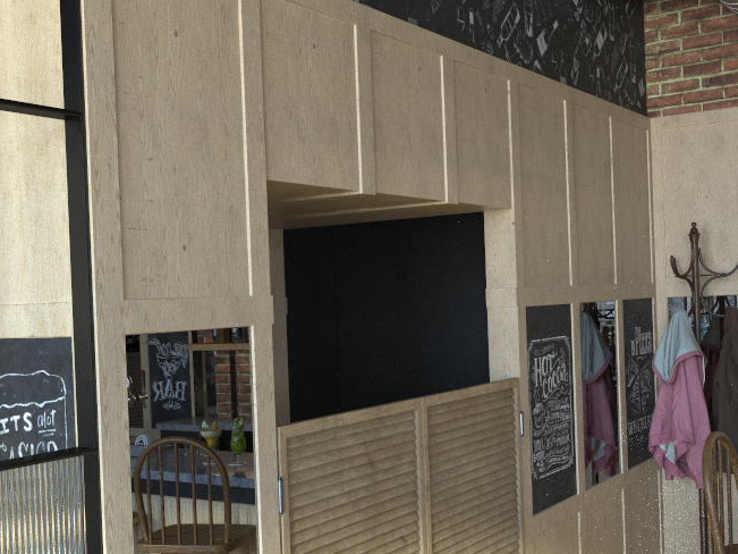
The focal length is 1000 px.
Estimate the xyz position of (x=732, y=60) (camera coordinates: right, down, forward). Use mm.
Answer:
(1700, -1009, 4742)

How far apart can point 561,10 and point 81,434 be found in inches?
113

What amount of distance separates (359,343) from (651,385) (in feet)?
4.82

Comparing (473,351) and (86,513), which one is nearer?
(86,513)

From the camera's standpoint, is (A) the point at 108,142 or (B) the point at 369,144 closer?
(A) the point at 108,142

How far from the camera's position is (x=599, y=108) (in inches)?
172

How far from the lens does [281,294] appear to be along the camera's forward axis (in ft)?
13.7

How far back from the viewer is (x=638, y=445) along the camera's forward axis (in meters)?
4.66

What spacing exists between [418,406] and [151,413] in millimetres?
1089

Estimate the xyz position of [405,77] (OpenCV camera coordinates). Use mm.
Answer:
(107, -596, 3024)

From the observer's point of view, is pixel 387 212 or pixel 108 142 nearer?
pixel 108 142

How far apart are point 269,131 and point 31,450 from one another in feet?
3.08

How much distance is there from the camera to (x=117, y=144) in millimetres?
2042

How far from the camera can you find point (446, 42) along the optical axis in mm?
3230

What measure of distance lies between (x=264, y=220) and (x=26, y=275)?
585mm

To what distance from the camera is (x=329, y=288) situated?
5.24m

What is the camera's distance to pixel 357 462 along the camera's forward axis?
273 cm

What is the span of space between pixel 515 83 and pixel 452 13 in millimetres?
454

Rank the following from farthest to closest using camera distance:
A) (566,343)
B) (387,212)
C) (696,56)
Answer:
1. (696,56)
2. (566,343)
3. (387,212)

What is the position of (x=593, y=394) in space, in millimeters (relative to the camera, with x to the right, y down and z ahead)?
(946, 495, 4207)

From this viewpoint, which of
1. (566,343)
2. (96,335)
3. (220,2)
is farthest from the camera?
(566,343)

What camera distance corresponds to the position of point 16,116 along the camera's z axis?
2.12 meters

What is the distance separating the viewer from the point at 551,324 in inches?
152
